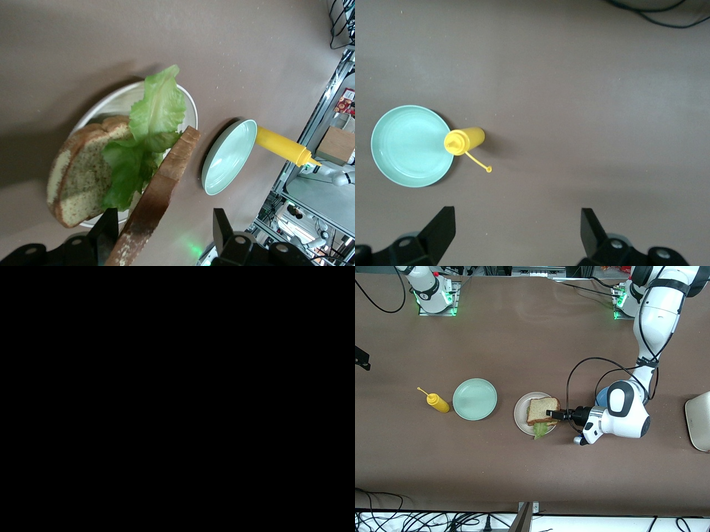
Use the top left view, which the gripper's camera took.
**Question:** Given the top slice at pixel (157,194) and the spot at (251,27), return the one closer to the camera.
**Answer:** The top slice at pixel (157,194)

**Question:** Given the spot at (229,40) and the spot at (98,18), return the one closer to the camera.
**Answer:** The spot at (98,18)

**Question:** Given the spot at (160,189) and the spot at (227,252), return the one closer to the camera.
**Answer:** The spot at (227,252)

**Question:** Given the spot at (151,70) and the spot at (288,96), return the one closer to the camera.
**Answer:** The spot at (151,70)

